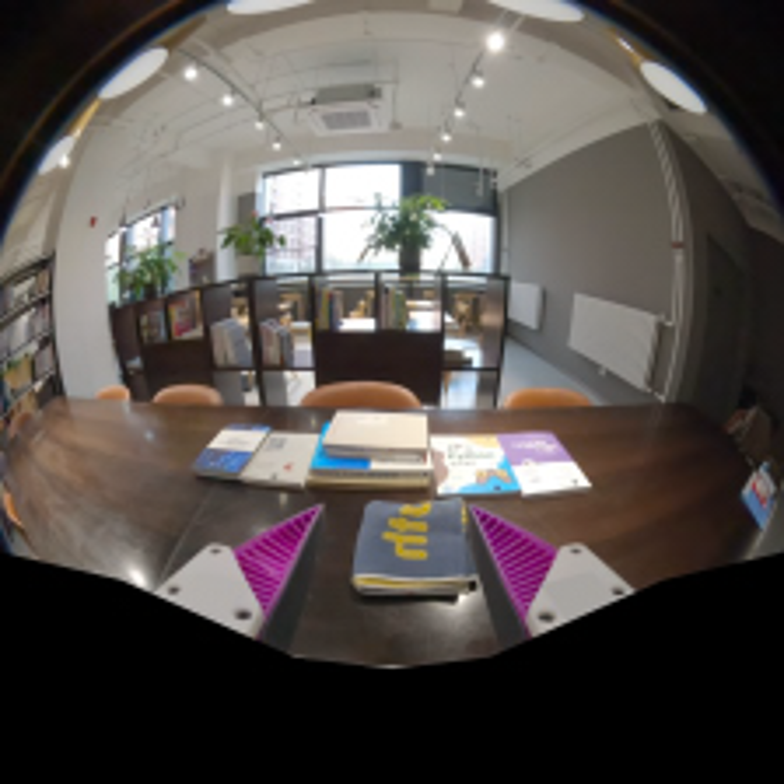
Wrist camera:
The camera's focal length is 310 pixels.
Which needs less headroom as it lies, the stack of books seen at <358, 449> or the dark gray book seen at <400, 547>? It's the dark gray book.
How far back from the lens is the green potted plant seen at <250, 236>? It's 1.690 metres away.
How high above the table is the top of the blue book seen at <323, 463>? Its top is 0.054 metres up.
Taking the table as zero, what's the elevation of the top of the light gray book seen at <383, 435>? It reaches 0.089 metres.
